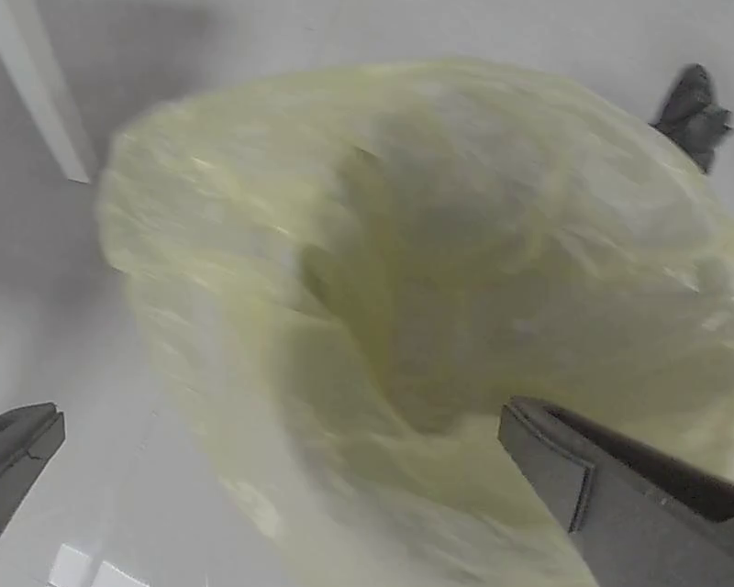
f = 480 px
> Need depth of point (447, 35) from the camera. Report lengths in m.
0.557 m.
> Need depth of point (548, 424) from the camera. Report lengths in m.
0.091 m.
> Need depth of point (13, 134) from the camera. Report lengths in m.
0.378 m.
